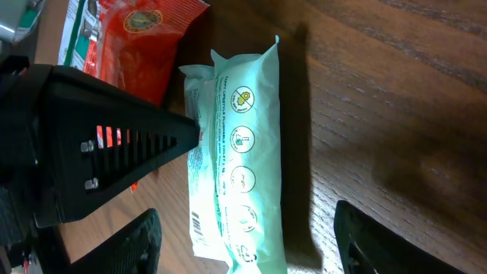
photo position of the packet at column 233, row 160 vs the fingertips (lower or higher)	higher
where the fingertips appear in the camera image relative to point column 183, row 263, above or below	above
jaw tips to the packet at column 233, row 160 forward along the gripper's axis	3 cm
